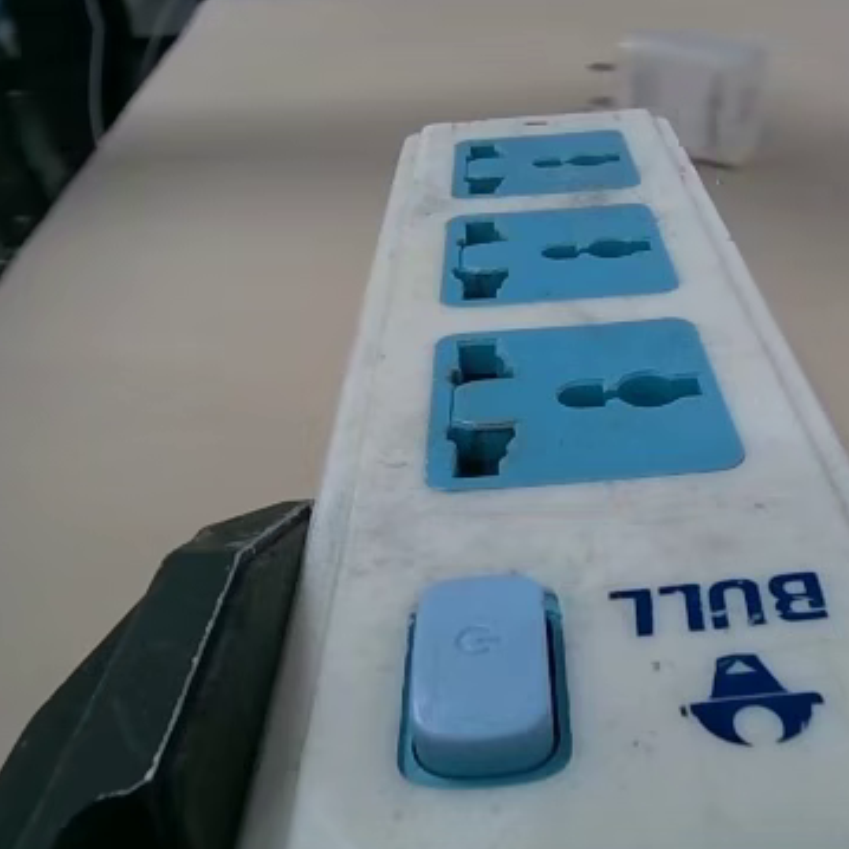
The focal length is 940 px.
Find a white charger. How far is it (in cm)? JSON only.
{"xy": [696, 86], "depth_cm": 30.8}
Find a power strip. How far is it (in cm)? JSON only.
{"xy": [587, 391], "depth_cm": 10.8}
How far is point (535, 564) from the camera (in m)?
0.08
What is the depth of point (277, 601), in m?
0.08
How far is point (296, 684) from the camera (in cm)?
7.4
